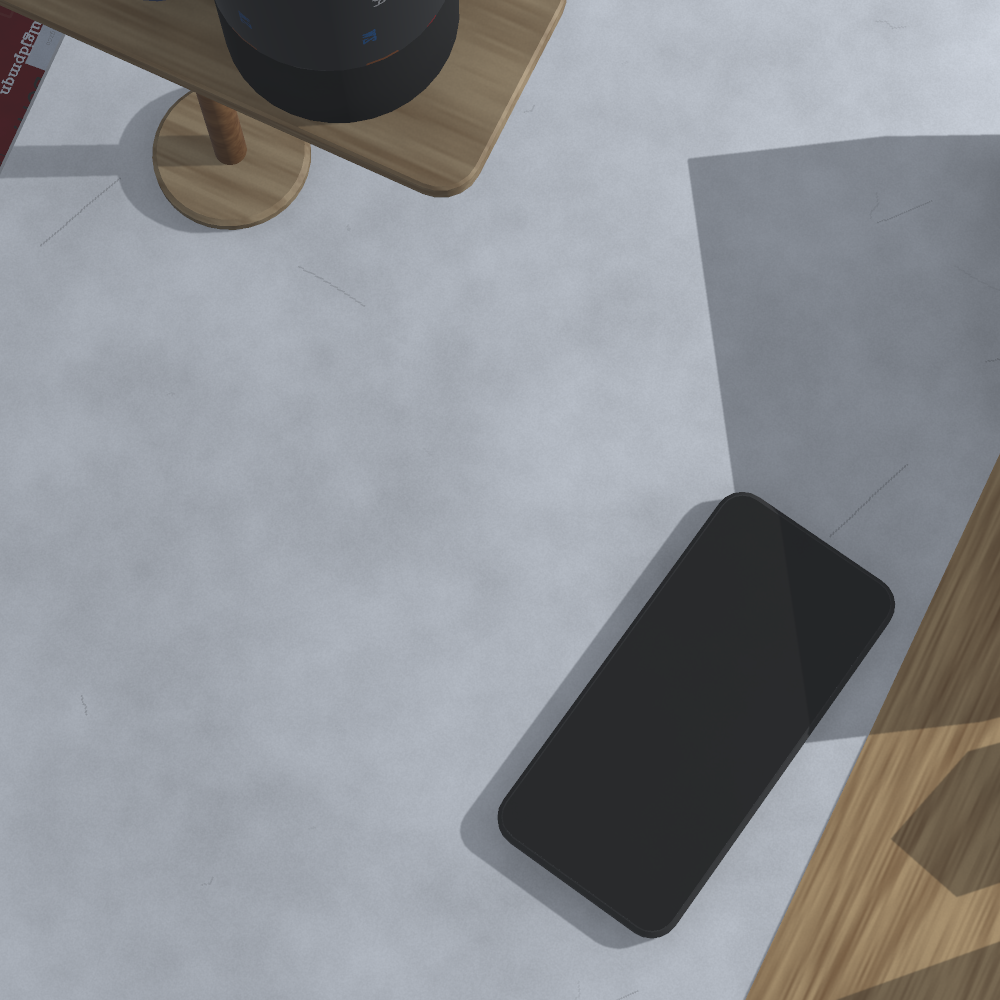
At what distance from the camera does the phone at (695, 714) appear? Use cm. About 99.1 cm
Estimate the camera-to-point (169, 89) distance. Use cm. About 106.9 cm
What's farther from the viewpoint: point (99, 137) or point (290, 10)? Point (99, 137)
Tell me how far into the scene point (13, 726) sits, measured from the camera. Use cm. About 100.3 cm
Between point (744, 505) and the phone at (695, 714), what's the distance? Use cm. About 8.2 cm
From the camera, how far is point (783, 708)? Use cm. About 99.1 cm
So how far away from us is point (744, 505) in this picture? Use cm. About 101.2 cm
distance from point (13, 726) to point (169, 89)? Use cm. About 26.0 cm
